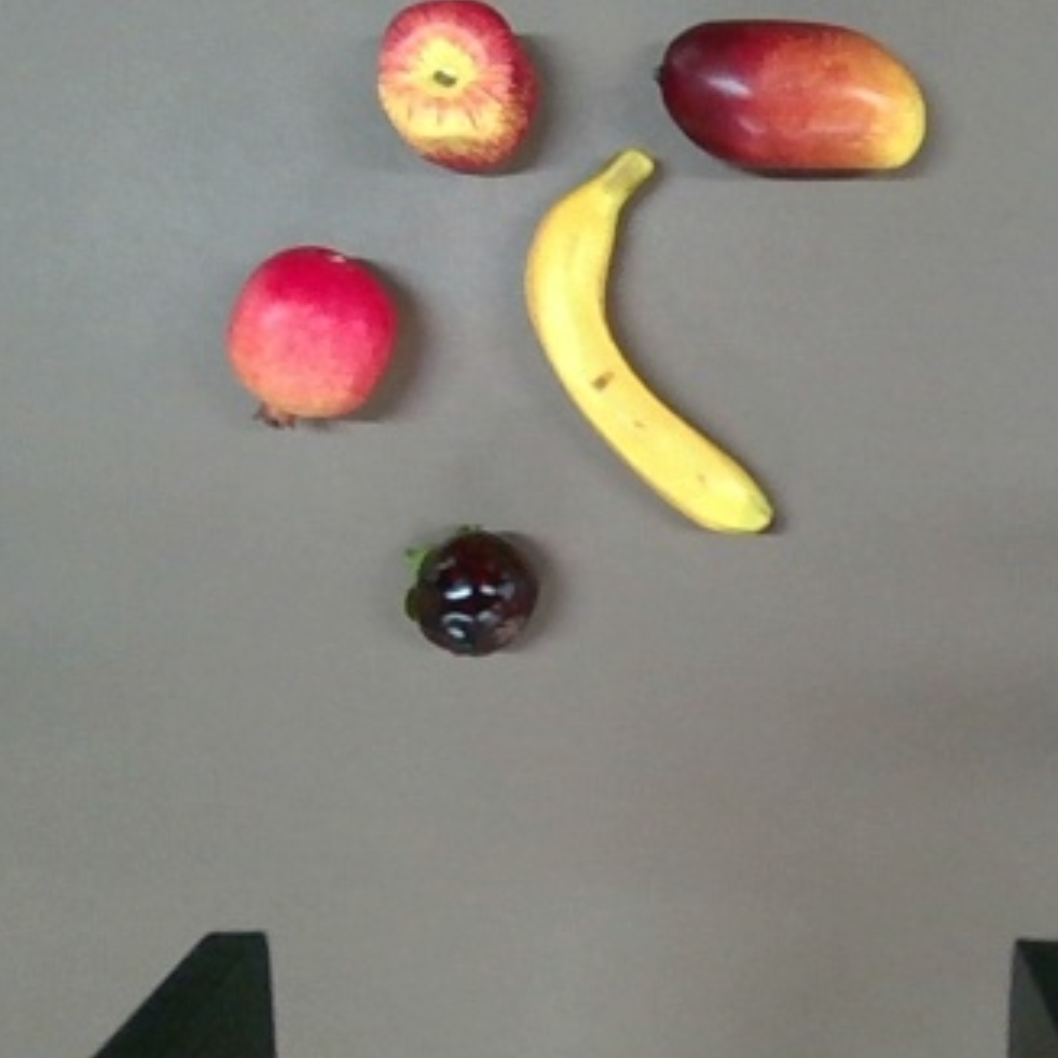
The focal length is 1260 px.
Is the pinkish-red round fruit at (315, 321) narrower than 4 centimetres or not?
a) Yes
b) No
b) No
On screen, relative to the apple at (454, 63), is the banana at (684, 467) up or down?
a) up
b) down
b) down
right or left: to end up in the horizontal centre of the frame, which way does the pinkish-red round fruit at (315, 321) move?
a) right
b) left
a) right
Direction check: does moving the banana at (684, 467) to the pinkish-red round fruit at (315, 321) mean going left or right in the image?
a) left
b) right
a) left
Pretend the robot grabs the banana at (684, 467) and brings it to the apple at (454, 63). Does the gripper carry it left or right in the frame?
a) left
b) right
a) left
